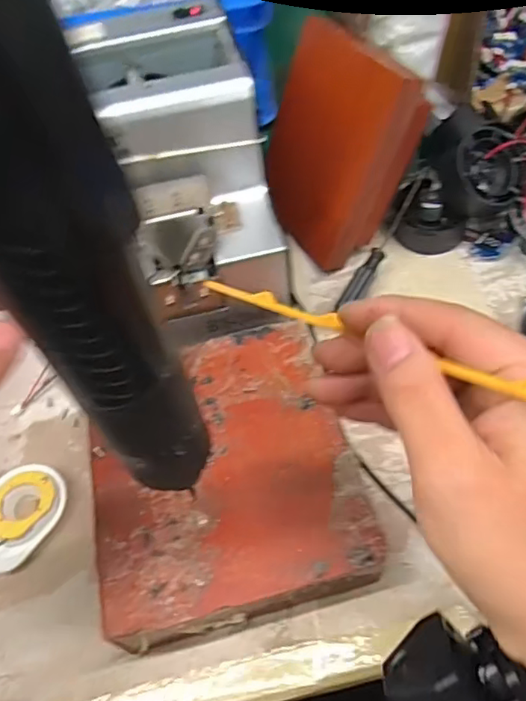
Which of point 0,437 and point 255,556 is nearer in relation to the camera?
point 255,556

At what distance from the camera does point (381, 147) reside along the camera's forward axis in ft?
1.12

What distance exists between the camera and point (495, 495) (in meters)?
0.15

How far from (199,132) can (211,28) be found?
3.46 inches

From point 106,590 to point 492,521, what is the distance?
0.574 feet

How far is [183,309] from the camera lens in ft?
1.05

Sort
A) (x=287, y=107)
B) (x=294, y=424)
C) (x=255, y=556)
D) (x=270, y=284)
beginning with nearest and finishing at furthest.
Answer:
1. (x=255, y=556)
2. (x=294, y=424)
3. (x=270, y=284)
4. (x=287, y=107)

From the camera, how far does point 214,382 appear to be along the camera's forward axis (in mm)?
312

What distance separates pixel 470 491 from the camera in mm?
151

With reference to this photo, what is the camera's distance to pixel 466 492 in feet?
0.49

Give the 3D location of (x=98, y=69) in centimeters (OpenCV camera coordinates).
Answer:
(-9.8, -16.6, 33.5)

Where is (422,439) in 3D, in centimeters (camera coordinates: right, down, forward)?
(4.5, 2.5, 15.8)

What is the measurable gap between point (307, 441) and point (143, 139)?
0.18 meters

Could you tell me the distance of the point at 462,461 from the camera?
152mm

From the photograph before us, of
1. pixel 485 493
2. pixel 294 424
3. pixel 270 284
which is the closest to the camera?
pixel 485 493

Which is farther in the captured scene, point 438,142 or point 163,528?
point 438,142

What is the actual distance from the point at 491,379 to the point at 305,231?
0.26 metres

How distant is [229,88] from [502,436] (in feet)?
0.75

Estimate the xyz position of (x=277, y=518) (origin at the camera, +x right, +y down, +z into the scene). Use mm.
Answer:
(7, 78, 262)

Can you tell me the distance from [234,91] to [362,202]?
0.375ft

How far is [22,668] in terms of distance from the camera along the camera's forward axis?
27.1 cm

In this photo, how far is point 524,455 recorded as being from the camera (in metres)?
0.15

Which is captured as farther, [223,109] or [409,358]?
[223,109]
